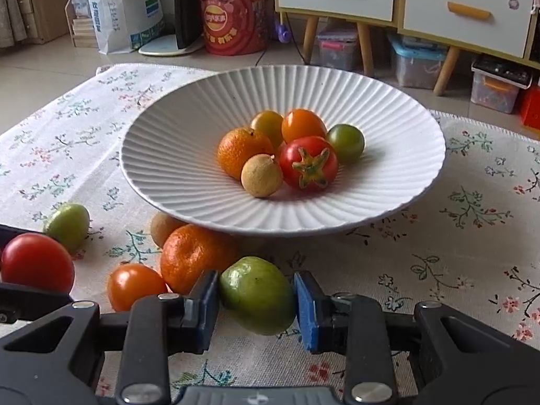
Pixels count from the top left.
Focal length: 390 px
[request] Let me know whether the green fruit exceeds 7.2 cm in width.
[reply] no
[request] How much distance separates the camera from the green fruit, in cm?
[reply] 12.8
